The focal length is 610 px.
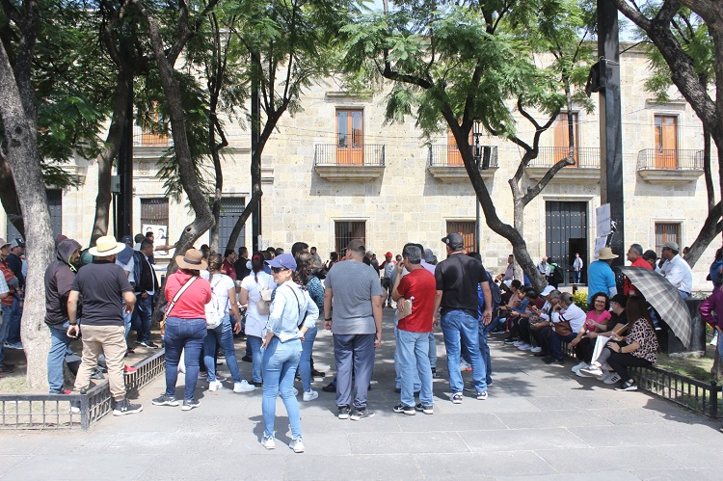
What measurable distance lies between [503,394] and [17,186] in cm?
588

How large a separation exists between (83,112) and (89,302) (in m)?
3.50

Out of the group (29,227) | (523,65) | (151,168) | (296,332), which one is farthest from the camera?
(151,168)

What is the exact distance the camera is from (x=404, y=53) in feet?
31.4

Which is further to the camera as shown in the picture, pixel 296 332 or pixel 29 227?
pixel 29 227

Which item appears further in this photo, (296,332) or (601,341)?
(601,341)

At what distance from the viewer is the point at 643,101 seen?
2452cm

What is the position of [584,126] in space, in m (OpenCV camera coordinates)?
(8.78, -4.47, 24.03)

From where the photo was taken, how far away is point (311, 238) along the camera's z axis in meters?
23.1

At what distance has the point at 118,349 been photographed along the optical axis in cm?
583

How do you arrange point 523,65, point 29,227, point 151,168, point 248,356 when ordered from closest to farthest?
point 29,227
point 248,356
point 523,65
point 151,168

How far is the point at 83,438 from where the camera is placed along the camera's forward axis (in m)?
5.28

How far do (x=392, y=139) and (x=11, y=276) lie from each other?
54.8 ft

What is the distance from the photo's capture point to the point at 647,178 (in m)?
24.3

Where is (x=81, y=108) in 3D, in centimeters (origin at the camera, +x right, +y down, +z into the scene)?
(-373, -176, 813)

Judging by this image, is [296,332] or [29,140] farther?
[29,140]

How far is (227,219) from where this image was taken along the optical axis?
76.1 ft

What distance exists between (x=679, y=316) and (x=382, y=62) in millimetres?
6607

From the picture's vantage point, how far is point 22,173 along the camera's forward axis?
6703 millimetres

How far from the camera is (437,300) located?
6.51 m

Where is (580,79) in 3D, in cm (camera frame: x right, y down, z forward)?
(510, -374, 1421)

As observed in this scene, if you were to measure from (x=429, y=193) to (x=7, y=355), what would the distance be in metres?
17.1

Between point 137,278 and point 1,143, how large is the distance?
260 cm
